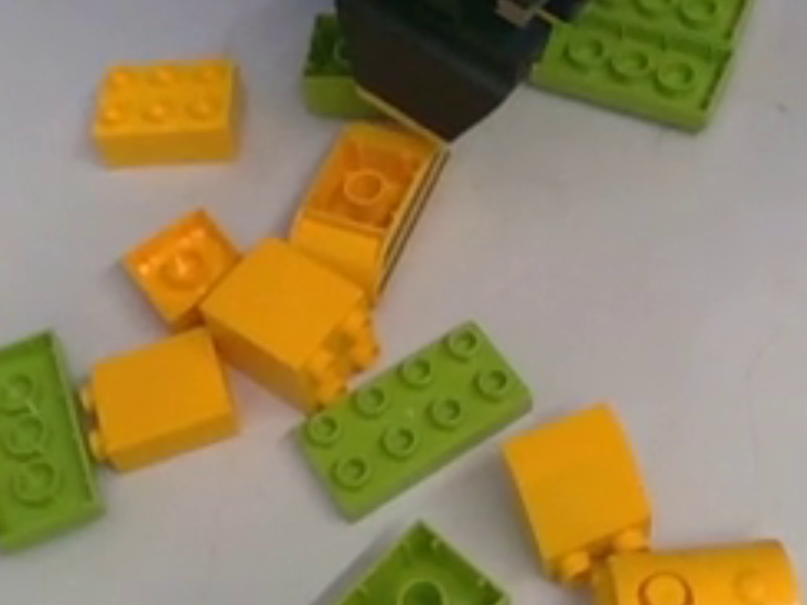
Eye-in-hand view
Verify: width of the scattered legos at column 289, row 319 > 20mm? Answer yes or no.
yes
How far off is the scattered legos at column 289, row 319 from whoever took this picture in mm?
375mm from the camera.
